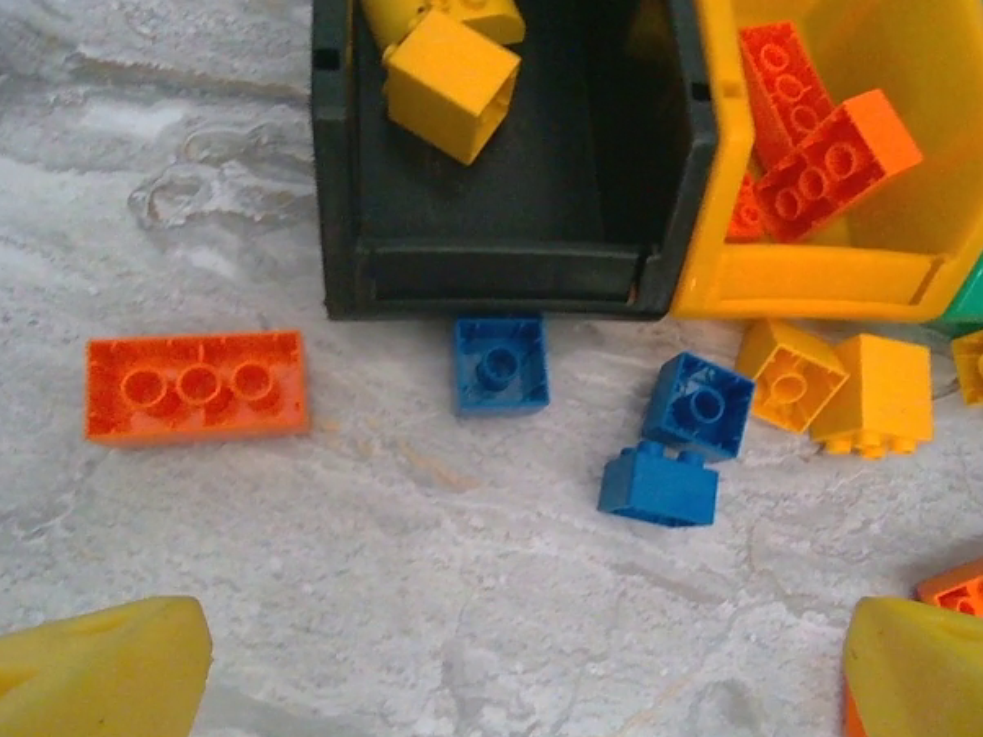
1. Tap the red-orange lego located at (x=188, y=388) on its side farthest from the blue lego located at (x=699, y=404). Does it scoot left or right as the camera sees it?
Right
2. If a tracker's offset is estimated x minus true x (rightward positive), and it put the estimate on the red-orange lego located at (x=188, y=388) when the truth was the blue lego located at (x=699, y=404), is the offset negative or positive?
Negative
